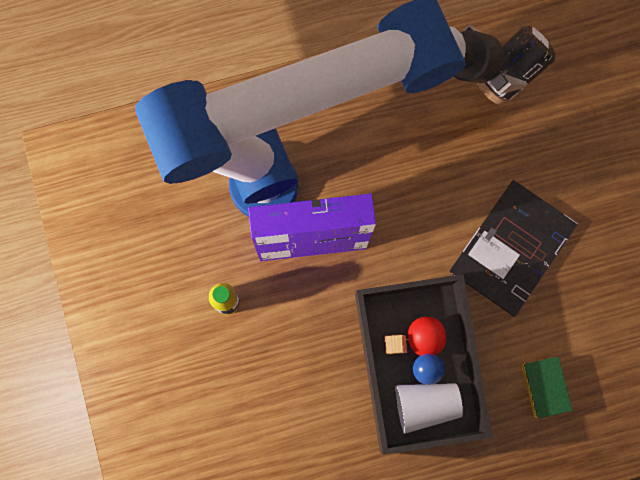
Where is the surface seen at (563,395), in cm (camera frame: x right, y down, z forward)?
(45.4, 29.0, 169.8)

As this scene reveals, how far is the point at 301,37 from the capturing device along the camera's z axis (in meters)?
2.658

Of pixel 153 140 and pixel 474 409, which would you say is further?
pixel 474 409

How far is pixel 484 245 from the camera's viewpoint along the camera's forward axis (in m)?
1.759

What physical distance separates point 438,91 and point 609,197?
0.396 meters

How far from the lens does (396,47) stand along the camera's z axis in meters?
1.353

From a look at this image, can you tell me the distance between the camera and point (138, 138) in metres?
1.798

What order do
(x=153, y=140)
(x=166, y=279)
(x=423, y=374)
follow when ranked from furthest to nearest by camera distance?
(x=166, y=279) > (x=423, y=374) > (x=153, y=140)

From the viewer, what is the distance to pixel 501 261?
175.4 centimetres

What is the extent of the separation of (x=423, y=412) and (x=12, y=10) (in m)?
1.787

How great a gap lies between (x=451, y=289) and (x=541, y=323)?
0.184 meters

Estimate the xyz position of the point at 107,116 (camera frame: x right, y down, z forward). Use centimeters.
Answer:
(-42.1, -24.5, 180.5)

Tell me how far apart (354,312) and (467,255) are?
0.244 m

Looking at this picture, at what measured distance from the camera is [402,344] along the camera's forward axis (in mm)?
1666

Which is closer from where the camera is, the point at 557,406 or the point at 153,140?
the point at 153,140

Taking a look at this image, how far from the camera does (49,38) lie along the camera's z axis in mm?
2647

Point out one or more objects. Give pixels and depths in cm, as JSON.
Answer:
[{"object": "cube", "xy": [396, 344], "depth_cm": 166.8}, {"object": "bottle", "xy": [224, 298], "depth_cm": 161.6}]

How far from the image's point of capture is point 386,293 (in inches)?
67.93
